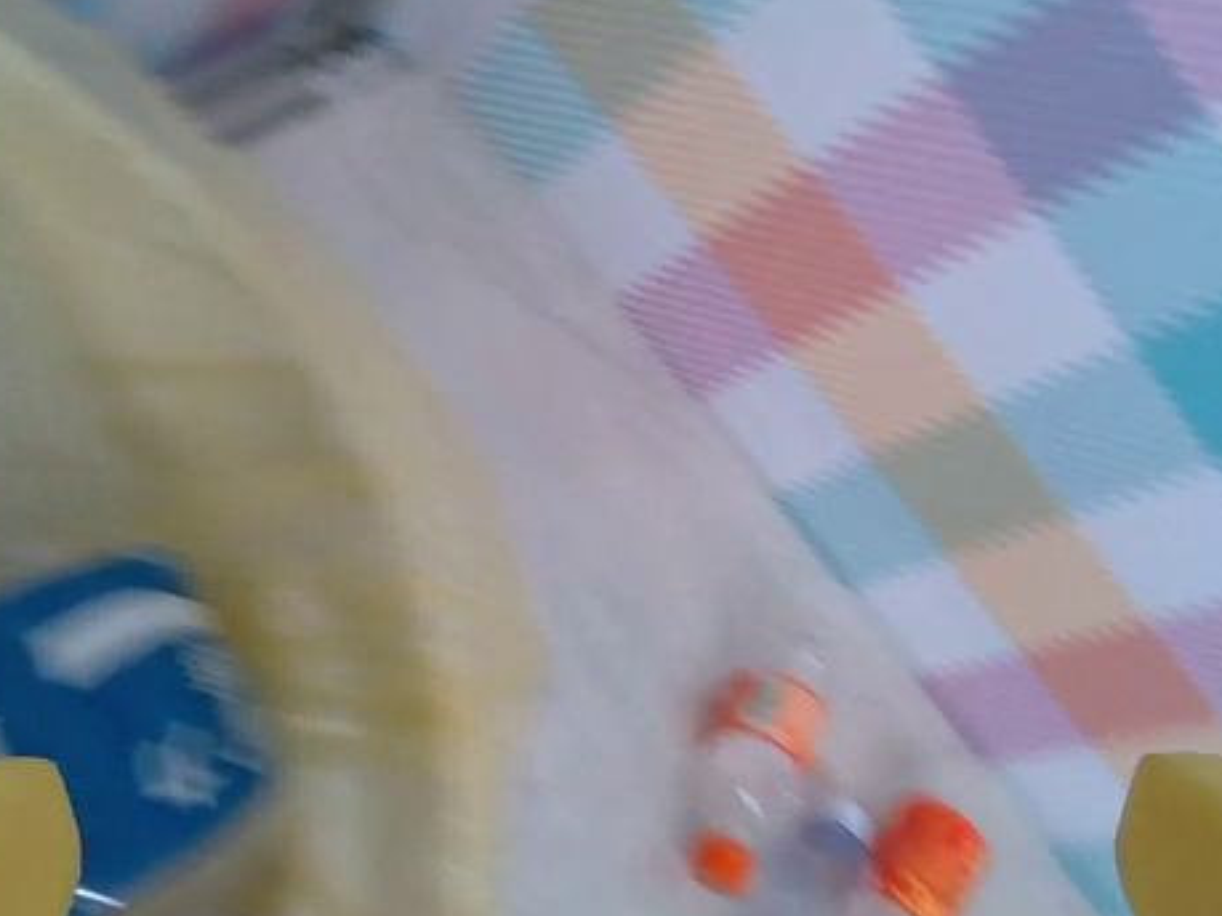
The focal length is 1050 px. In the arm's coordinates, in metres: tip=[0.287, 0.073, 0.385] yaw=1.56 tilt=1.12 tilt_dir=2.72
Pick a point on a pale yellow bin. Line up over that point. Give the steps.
Pale yellow bin: at (302, 464)
Going straight down, the gripper lands at: (193, 894)
Offset right in the picture ≈ 0.002 m
Offset up in the picture ≈ 0.068 m
Picture right, in the arm's axes = (cos(yaw), sin(yaw)) = (cos(1.56), sin(1.56)) = (0.011, 1.000)
Picture up, in the arm's axes = (-sin(yaw), cos(yaw)) = (-1.000, 0.011)
Move = offset right · picture right + offset up · picture up = 0.002 · (0.011, 1.000) + 0.068 · (-1.000, 0.011) = (-0.068, 0.003) m
Goal = tip + move = (0.287, 0.073) + (-0.068, 0.003) = (0.219, 0.076) m
Length of the move = √((-0.068)² + 0.003²) = 0.068 m
Already lined up (within 0.02 m)? 0.068 ≥ 0.02, so no
